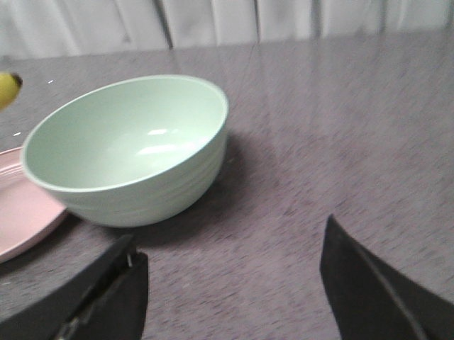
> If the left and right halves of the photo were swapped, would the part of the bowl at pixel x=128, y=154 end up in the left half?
No.
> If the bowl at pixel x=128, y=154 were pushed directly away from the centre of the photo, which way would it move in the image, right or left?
Left.
